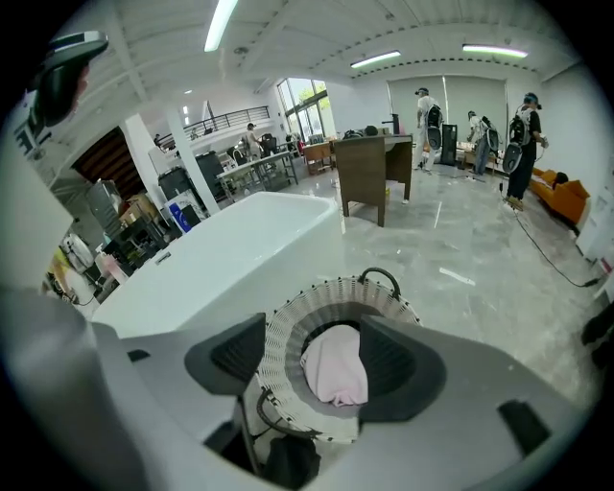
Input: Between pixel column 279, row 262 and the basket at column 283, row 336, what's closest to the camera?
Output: I'd say pixel column 279, row 262.
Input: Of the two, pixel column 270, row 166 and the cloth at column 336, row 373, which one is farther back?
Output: Pixel column 270, row 166 is farther.
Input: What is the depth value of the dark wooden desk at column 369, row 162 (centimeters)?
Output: Its depth is about 100.9 cm.
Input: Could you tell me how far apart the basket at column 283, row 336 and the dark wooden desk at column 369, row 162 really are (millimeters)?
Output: 1252 mm
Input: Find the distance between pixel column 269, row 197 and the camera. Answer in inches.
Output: I'd say 32.3 in.
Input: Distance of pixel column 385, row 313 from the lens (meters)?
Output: Somewhere near 0.381 m.
